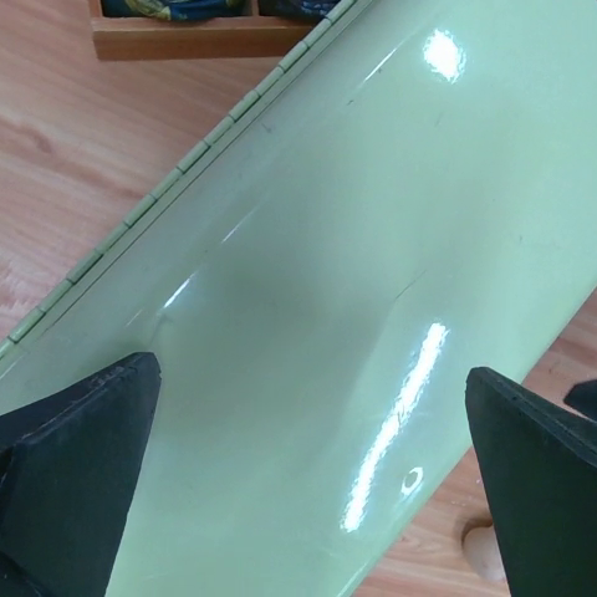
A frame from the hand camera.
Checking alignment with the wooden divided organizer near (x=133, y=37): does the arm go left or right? left
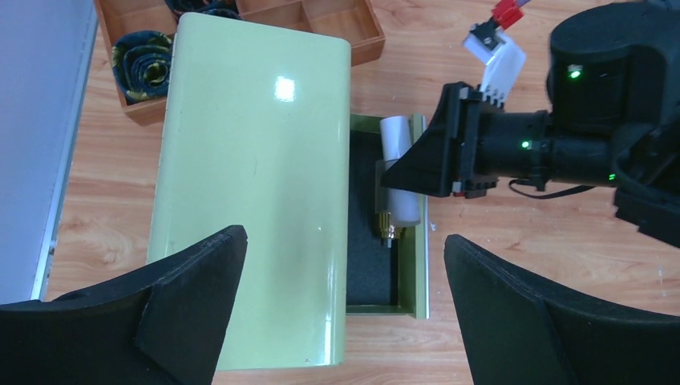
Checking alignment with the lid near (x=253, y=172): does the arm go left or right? left
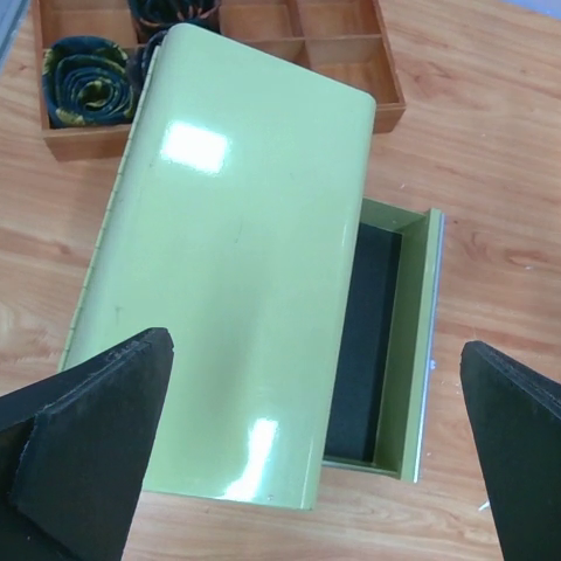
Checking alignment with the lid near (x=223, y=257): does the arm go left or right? left
